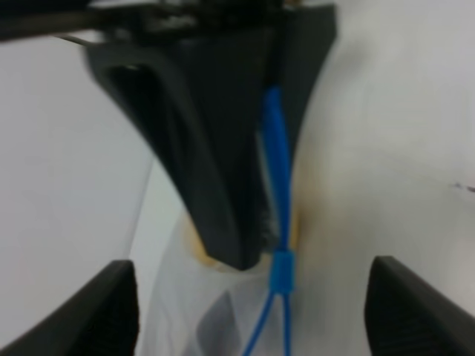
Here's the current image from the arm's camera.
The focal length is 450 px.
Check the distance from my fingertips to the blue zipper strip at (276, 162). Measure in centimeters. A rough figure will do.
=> 4cm
